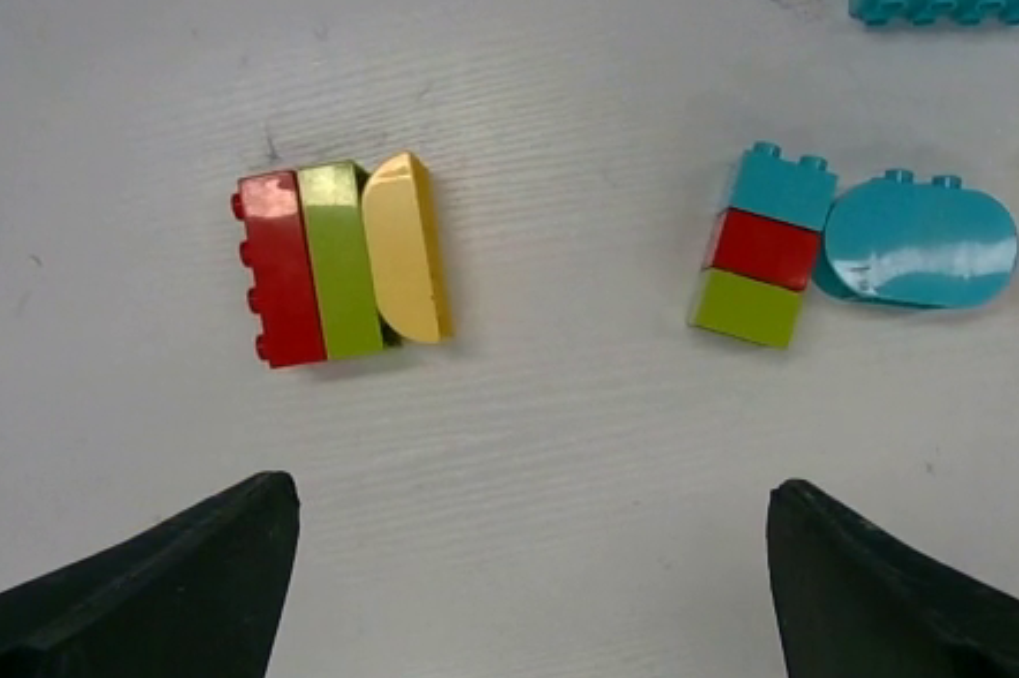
- After mirroring the image left-to-right, is the lime green brick at x=738, y=307 on the right or left side?
= left
- To tow the lime green brick at x=738, y=307 further from the centre of the photo, which side of it should the rope be tied to, right or left?
= right
